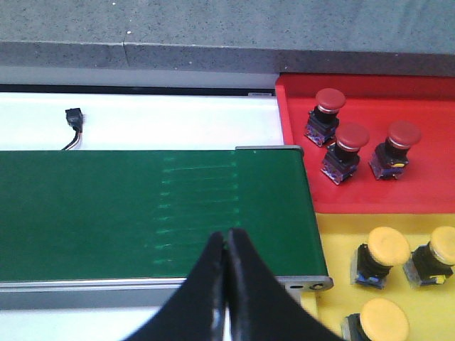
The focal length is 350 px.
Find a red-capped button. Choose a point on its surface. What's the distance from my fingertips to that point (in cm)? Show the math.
Where the fingertips would meet: at (234, 258), depth ≈ 11.7 cm
Red-capped button: at (330, 99), depth ≈ 44.4 cm
Ahead = object depth - fingertip depth = 44.4 - 11.7 = 32.7 cm
Right of the fingertips ≈ 13.0 cm
Down from the fingertips ≈ -11.2 cm
Total distance = sqrt(ahead^2 + right^2 + down^2) = sqrt(32.7^2 + 13.0^2 + (-11.2)^2) = 36.9 cm
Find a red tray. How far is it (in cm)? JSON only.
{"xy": [379, 99], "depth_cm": 55.5}
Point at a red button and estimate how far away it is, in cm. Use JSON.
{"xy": [352, 136], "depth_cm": 40.3}
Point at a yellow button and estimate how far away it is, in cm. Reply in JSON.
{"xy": [384, 322], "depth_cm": 27.7}
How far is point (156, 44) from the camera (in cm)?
48.1
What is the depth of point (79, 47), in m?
0.481
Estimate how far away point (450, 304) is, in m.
0.359
